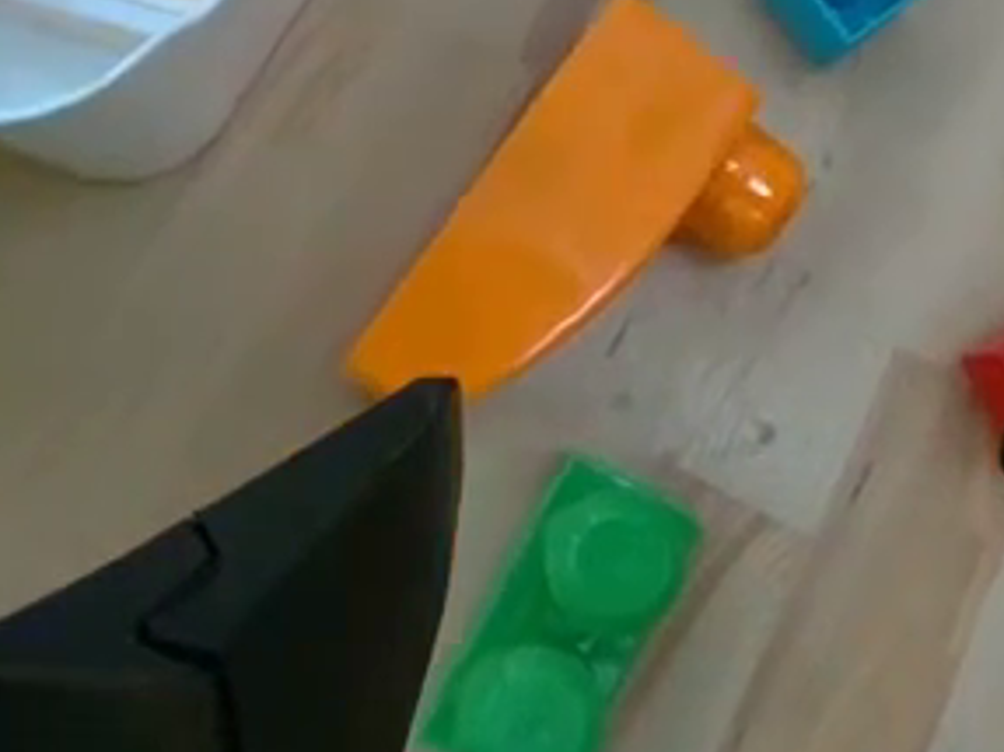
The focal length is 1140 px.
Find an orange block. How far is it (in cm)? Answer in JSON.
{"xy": [638, 162], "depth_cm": 22.9}
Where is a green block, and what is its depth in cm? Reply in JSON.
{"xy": [582, 599], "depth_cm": 20.7}
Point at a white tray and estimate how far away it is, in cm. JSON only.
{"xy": [110, 106], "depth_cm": 17.6}
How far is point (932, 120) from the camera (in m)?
0.28
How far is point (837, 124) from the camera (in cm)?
27.2
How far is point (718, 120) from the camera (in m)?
0.23
